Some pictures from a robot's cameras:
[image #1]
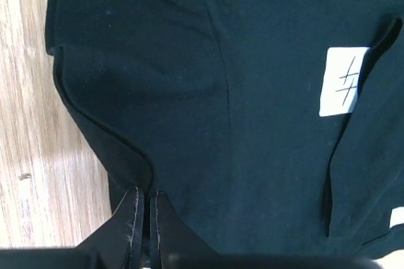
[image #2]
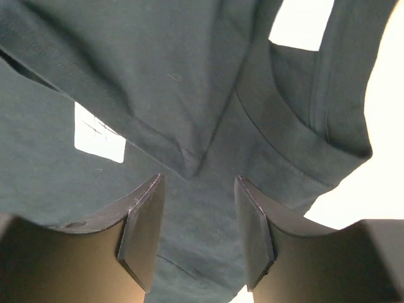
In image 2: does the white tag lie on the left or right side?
left
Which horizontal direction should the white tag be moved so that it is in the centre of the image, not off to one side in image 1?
left
